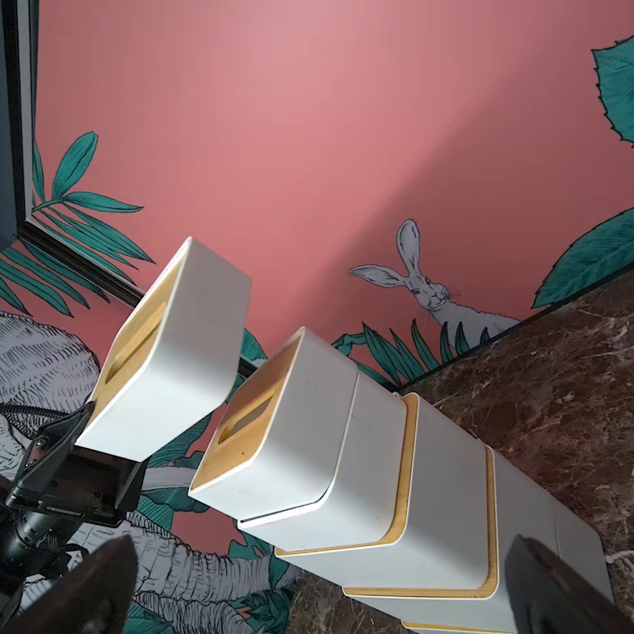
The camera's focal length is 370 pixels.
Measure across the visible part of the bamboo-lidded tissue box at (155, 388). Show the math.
Actual size ≈ 17.5 cm
Edge pixels: (109, 454), (238, 270)
Size in pixels = √((238 − 109)² + (454 − 270)²) = 225 px
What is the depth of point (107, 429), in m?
0.284
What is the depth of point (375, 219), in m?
0.656
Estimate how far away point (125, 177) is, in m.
0.753
